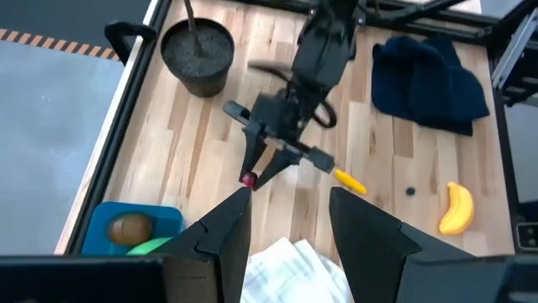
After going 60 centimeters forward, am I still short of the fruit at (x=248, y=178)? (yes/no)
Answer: no
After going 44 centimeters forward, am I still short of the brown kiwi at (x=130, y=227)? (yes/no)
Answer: no
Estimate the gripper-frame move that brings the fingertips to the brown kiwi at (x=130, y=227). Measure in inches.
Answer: left: 9, then down: 7, then forward: 9
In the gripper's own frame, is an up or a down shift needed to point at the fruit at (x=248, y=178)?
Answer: down
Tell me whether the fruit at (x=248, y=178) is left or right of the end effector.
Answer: left
